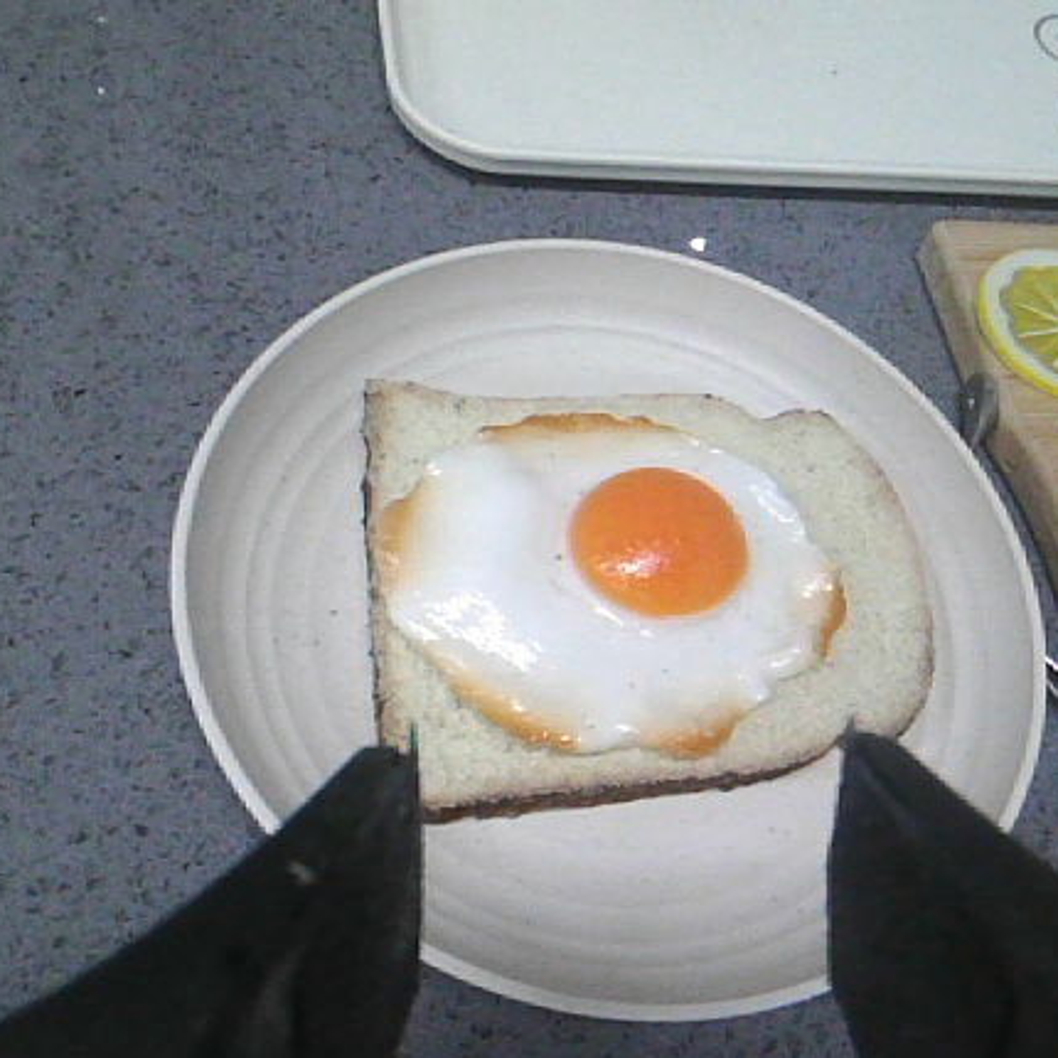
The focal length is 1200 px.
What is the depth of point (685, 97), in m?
0.406
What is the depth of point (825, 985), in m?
0.232
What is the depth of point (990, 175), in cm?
40.1
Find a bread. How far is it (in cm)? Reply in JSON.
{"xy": [481, 768], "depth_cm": 24.9}
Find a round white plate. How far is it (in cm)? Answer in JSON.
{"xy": [677, 909], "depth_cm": 25.4}
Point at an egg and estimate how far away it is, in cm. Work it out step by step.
Position in the image: (611, 584)
Opposite edges: (481, 434), (734, 723)
Span in the image = sqrt((734 - 481)^2 + (723 - 434)^2) = 384 px
True span ≈ 8.9 cm
Distance from the camera = focal length * true span / span in the image = 1200 * 8.9 / 384 = 27.8 cm
